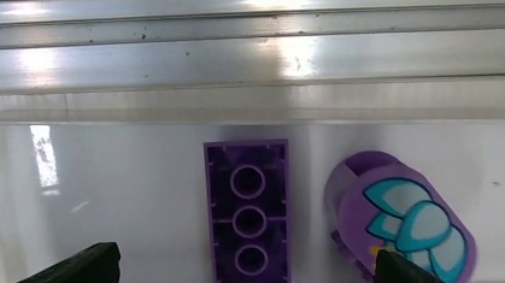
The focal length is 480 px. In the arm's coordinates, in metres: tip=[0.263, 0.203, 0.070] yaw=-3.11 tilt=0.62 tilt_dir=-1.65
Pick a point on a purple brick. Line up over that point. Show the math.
Purple brick: pixel (247, 219)
Going straight down, the gripper lands at: (240, 224)
Offset right in the image ≈ 0.003 m
Offset up in the image ≈ 0.001 m
Image right, in the arm's axes = (cos(yaw), sin(yaw)) = (cos(-3.11), sin(-3.11)) = (-1.000, -0.032)
Image up, in the arm's axes = (-sin(yaw), cos(yaw)) = (0.032, -1.000)
Move = offset right × image right + offset up × image up = 0.003 × (-1.000, -0.032) + 0.001 × (0.032, -1.000) = (-0.003, -0.001) m
New position = tip + move = (0.263, 0.203) + (-0.003, -0.001) = (0.260, 0.202) m
Length of the move = √((-0.003)² + (-0.001)²) = 0.003 m
Lined up to begin with (within 0.02 m)? 0.003 < 0.02, so yes
